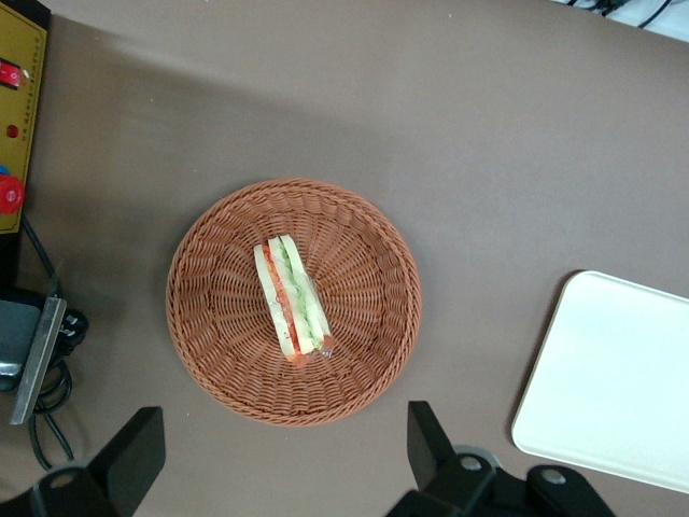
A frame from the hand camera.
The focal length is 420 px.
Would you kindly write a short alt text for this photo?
A wrapped sandwich sits in a round wicker basket on a grey surface, with a white tray to the right and black gripper parts along the bottom edge.
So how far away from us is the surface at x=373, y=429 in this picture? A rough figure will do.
Estimated at 567 millimetres.
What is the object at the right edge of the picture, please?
A white rectangular tray or board
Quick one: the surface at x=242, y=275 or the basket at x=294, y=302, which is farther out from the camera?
The surface at x=242, y=275 is farther.
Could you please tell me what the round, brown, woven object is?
It is a wicker basket.
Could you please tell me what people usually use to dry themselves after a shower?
A towel
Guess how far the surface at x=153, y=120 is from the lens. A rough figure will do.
Its depth is about 497 millimetres.
